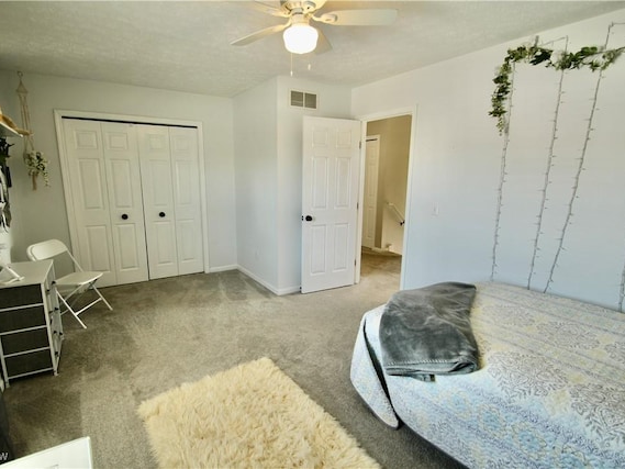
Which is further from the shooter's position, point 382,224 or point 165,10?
point 382,224

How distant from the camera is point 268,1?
6.36 ft

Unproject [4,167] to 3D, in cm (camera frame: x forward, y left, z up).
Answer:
(284, 279, 61)

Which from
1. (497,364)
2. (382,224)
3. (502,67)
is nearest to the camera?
(497,364)

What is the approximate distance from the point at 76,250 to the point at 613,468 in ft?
15.1

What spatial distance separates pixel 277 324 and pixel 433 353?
1759mm

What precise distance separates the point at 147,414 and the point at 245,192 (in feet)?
9.84

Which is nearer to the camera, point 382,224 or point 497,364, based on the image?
point 497,364

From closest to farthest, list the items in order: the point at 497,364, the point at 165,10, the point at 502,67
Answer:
the point at 497,364 → the point at 165,10 → the point at 502,67

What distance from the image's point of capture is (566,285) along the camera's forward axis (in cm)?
244

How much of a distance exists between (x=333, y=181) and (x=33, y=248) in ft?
9.93

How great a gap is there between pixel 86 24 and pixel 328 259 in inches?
120

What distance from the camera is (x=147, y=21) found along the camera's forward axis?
2138 mm

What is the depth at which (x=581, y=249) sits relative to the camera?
2.36 metres

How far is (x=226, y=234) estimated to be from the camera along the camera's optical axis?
4.74m

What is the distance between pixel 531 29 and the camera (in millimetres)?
2365

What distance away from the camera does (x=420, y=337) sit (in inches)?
66.8

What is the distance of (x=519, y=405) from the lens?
4.44 ft

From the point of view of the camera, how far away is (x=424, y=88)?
319 centimetres

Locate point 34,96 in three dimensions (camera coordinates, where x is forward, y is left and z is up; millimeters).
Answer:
(3302, 2917, 1450)

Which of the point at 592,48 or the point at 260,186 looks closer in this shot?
the point at 592,48

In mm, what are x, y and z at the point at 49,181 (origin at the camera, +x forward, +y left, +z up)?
(3478, 2898, 580)

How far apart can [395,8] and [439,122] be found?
1.30 metres
